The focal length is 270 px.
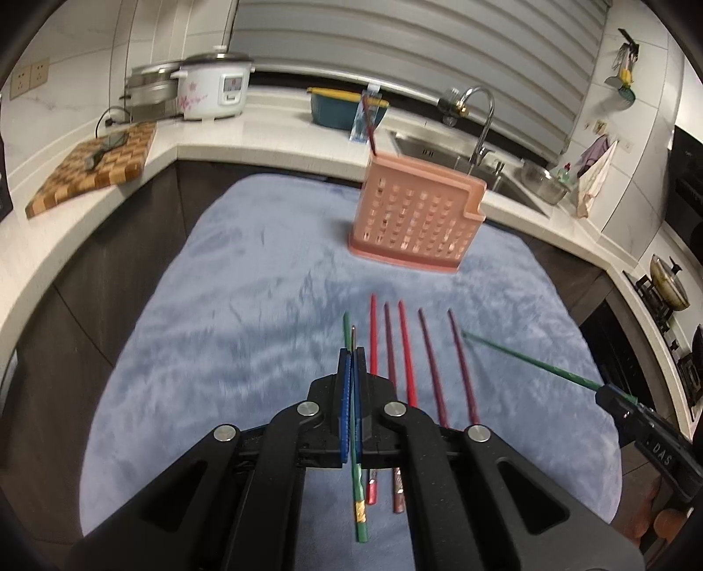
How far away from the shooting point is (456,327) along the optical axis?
12.79 inches

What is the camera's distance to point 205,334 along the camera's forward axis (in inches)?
9.53

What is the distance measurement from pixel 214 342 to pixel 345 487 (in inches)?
7.13

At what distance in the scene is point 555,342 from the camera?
0.34 m

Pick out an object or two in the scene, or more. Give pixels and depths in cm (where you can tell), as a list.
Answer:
- gold spoon [353, 337]
- rice cooker [215, 88]: 55.4 cm
- blue basin [342, 110]: 67.5 cm
- green chopstick [527, 360]: 30.2 cm
- wooden board [101, 170]
- pink holder [417, 219]: 35.1 cm

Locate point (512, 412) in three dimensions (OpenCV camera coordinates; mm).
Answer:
(186, 147, 249)

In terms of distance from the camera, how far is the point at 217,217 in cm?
39.5

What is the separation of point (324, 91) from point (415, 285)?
0.80m

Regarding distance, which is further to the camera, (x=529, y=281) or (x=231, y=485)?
(x=529, y=281)

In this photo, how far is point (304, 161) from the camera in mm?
536

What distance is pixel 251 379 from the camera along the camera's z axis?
0.22 meters

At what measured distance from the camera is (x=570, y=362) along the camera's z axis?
0.32 m

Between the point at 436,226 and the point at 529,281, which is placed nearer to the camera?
the point at 436,226

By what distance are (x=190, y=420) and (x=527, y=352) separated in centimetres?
40.7

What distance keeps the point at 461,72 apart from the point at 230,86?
89.6cm

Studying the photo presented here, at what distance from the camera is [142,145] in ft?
1.28

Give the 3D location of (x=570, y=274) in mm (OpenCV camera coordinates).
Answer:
(825, -41, 775)

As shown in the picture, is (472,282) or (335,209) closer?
(472,282)
